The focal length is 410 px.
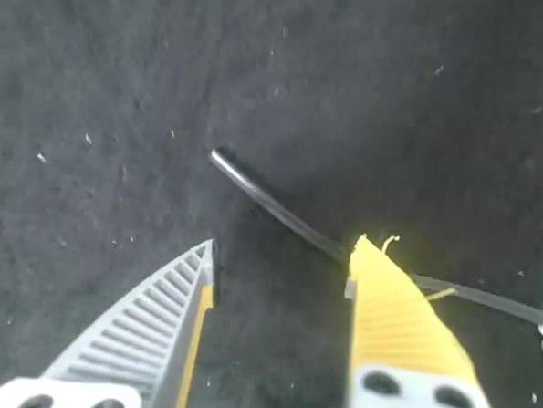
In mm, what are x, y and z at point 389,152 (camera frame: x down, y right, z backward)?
(-17, 38, -137)

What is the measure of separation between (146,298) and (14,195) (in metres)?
0.07

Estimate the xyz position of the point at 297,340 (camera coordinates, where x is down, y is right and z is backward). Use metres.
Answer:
(0.049, 0.009, -0.150)

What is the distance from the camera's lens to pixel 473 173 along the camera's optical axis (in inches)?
5.52

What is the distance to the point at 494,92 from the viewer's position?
0.442 feet

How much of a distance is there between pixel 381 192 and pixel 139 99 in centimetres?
8.4

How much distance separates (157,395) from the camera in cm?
7.7

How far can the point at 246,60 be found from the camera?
0.13 metres

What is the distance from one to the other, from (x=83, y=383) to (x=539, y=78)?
15.2cm

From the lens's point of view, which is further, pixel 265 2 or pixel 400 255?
pixel 400 255

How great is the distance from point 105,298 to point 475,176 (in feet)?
0.43

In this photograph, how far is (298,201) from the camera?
0.456ft

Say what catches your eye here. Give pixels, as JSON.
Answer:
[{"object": "black cord", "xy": [279, 210]}]

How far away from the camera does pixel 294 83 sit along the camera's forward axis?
0.13 metres

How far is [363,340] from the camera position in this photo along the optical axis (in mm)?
89

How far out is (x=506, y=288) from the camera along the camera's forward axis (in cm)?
15.0
